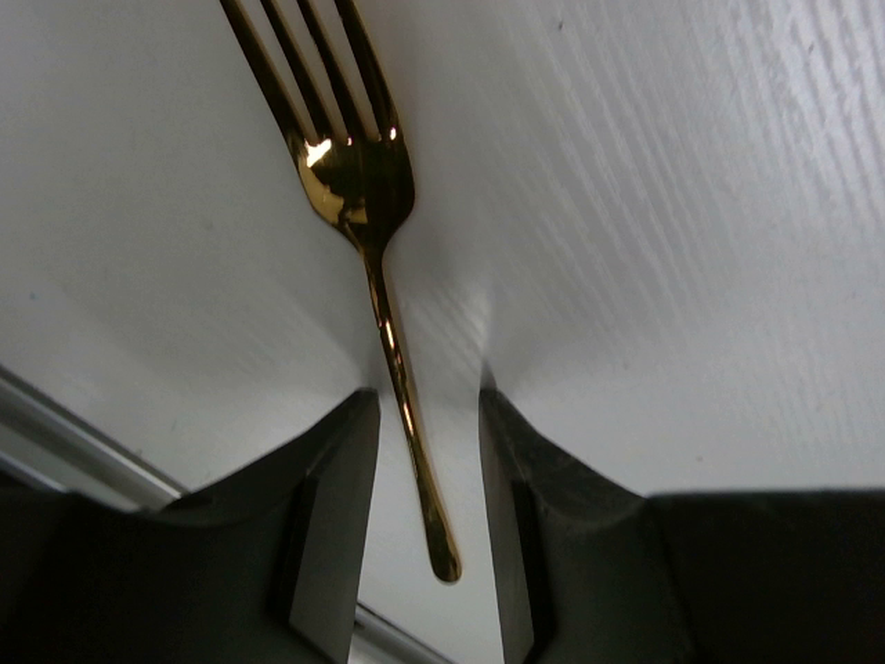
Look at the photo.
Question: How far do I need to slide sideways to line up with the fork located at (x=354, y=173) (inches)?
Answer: left by 0.5 in

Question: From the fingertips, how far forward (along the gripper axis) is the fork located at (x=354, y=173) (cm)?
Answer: 1.2 cm

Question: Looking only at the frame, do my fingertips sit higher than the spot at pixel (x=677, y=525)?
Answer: yes

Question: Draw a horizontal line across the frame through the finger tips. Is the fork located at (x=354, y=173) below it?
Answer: no

